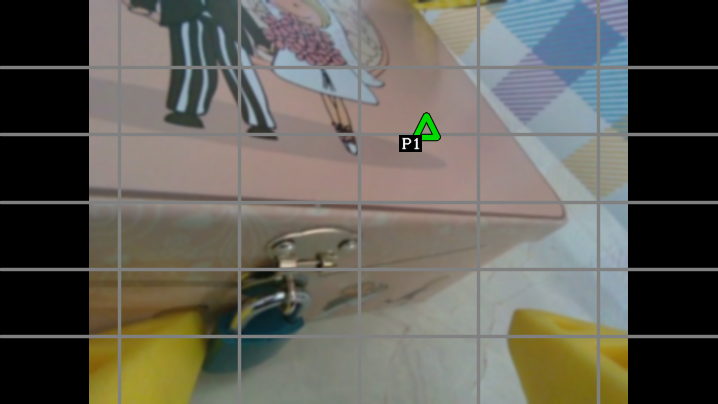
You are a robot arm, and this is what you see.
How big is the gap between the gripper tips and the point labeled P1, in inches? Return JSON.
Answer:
{"estimate_in": 2.8}
